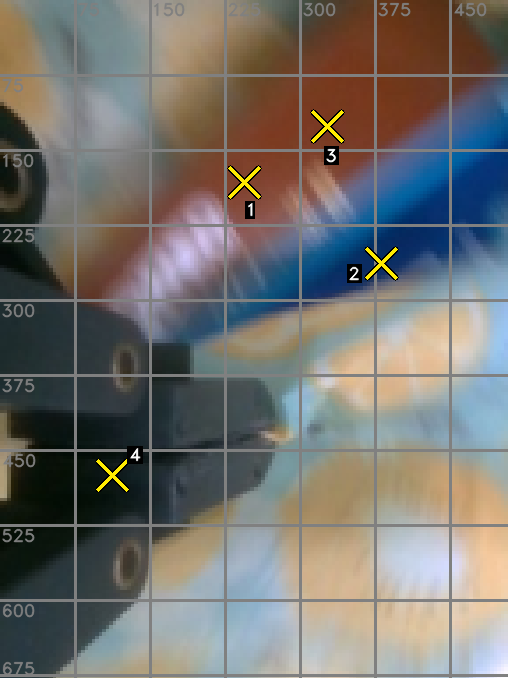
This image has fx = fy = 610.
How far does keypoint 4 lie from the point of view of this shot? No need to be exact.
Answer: 3 in or so.
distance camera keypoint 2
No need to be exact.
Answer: That's 6 in.
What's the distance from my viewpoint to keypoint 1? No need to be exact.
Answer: I'd say 6 in.
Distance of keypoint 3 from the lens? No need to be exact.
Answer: Roughly 6 in from the viewpoint.
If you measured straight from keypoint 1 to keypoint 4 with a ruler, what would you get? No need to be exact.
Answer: 3 in or so.
